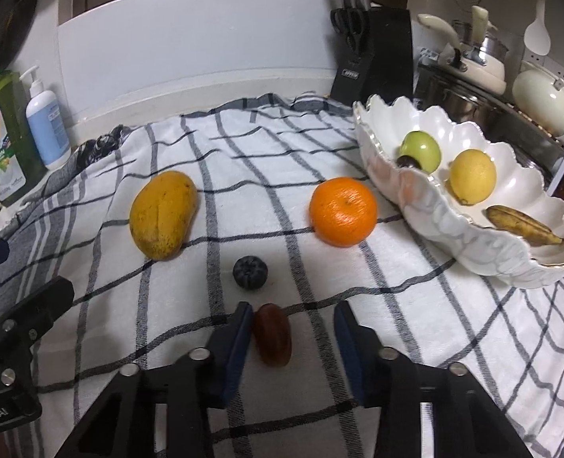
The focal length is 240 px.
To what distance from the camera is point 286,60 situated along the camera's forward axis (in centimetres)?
38.6

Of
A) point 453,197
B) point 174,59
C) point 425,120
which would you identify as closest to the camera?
point 453,197

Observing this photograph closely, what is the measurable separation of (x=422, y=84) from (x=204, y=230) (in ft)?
1.904

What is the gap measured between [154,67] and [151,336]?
1.339 feet

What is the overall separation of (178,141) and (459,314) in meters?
0.335

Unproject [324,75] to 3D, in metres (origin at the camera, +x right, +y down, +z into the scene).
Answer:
(0.083, -0.315, 0.424)

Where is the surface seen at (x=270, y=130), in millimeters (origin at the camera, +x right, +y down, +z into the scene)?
(-15, -127, 297)

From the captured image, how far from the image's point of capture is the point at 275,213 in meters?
0.190

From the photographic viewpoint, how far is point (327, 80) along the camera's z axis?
0.429 meters

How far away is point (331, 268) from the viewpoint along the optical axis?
0.155 m

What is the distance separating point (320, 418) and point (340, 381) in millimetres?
23

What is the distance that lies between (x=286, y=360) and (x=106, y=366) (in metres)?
0.107

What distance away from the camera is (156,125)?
27.8 cm

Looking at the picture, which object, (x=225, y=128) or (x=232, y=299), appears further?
(x=225, y=128)

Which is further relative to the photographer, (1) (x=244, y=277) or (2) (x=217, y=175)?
(2) (x=217, y=175)

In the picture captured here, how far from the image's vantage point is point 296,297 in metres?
0.140

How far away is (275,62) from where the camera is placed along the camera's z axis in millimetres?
383

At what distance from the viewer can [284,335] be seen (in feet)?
0.362

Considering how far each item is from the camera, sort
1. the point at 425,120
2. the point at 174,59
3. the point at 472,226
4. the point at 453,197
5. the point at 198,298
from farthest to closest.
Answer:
the point at 174,59
the point at 425,120
the point at 453,197
the point at 198,298
the point at 472,226

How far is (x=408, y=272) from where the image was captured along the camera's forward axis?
15.4 centimetres

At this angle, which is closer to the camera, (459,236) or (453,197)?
(459,236)

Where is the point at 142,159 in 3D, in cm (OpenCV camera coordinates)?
(-16.2, -8.2, 24.4)

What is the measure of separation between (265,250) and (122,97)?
389mm
